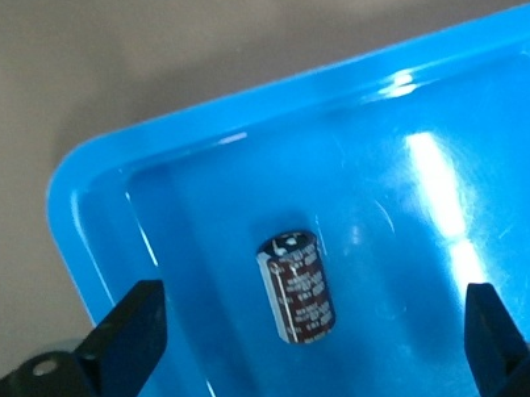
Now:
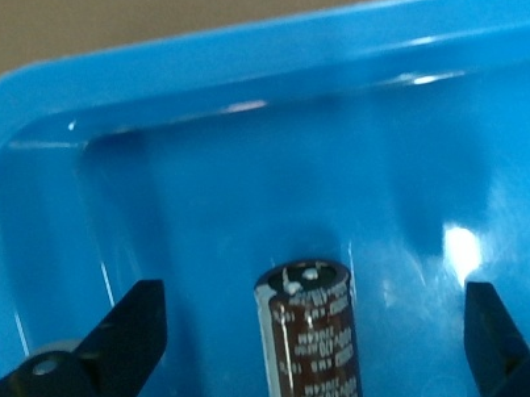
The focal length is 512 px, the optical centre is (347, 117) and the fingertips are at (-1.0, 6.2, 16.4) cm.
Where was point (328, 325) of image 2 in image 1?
[305, 271]
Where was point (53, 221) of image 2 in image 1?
[117, 229]
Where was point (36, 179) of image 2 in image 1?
[102, 206]
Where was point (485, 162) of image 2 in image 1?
[402, 152]
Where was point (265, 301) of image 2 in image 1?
[263, 262]
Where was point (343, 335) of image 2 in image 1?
[316, 276]
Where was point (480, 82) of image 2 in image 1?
[394, 101]
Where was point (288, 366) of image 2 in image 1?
[284, 299]
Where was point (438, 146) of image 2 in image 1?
[369, 146]
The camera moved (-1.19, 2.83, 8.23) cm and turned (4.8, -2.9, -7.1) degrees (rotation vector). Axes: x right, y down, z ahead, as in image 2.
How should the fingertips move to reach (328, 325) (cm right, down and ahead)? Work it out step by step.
Match in image 1: (305, 271)
Lens distortion: small
Corrected for the turn = (305, 271) rotated by (-4.8, 2.9, 7.1) degrees = (308, 313)
Shift in x = 308 - 328 = -20 px
Pixels from centre = 308 - 347 = -39 px
Depth = (focal length * move right - pixels from centre * move ahead) / shift = (512 * (-1.19) - (-39) * 8.23) / (-20) = (-609.28 - (-320.97)) / (-20) = -288.31 / (-20) = 14.4 cm
Right of the camera = (x - centre x) * depth / focal length = (328 - 347) * 14.4 / 512 = -0.5 cm
Down from the camera = (y - centre y) * depth / focal length = (325 - 117) * 14.4 / 512 = 5.9 cm
From the fingertips = (right, down, depth) - fingertips = (-0.5, 5.9, 14.4) - (-1.0, 6.2, 16.4) = (0.5, -0.3, -2.0) cm
Between the fingers? yes
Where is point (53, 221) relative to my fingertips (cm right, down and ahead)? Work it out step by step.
Match in image 1: (117, 229)
Lens distortion: small
Corrected for the turn = (117, 229) rotated by (-4.8, 2.9, 7.1) degrees = (129, 244)
Shift in x = 129 - 53 = 76 px
Pixels from centre = 129 - 347 = -218 px
Depth = (focal length * move right - pixels from centre * move ahead) / shift = (512 * (-1.19) - (-218) * 8.23) / 76 = (-609.28 - (-1794.14)) / 76 = 1184.86 / 76 = 15.6 cm
Right of the camera = (x - centre x) * depth / focal length = (53 - 347) * 15.6 / 512 = -9.0 cm
Down from the camera = (y - centre y) * depth / focal length = (221 - 117) * 15.6 / 512 = 3.2 cm
From the fingertips = (right, down, depth) - fingertips = (-9.0, 3.2, 15.6) - (-1.0, 6.2, 16.4) = (-8.0, -3.0, -0.8) cm
Between the fingers? no
